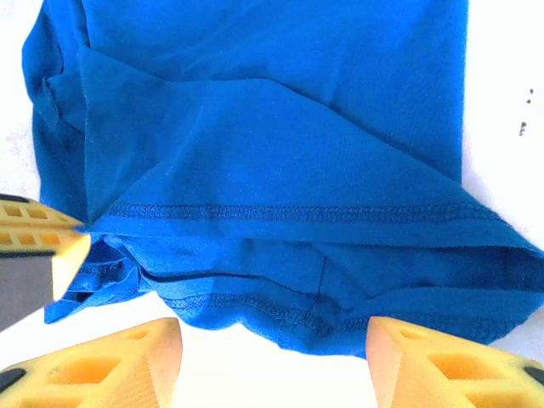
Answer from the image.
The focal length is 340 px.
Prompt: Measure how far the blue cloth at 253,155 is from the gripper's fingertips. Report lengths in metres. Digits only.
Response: 0.109

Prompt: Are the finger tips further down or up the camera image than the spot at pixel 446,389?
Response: up

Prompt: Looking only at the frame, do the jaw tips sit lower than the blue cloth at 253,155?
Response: yes

